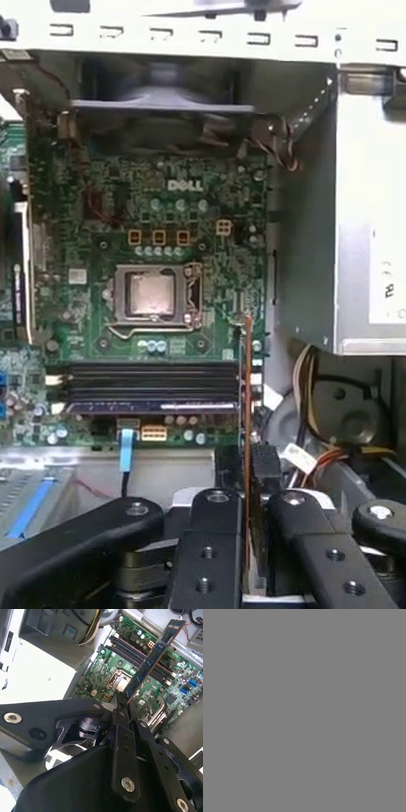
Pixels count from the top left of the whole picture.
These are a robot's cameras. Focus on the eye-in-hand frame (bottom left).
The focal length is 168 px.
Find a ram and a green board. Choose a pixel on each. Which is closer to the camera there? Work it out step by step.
Ram: pixel (152, 657), depth ≈ 14.8 cm
Green board: pixel (96, 676), depth ≈ 38.1 cm
Comparison: 14.8 < 38.1
Closer to the camera: ram
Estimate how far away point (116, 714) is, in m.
0.12
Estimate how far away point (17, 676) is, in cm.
23.8
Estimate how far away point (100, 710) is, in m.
0.11
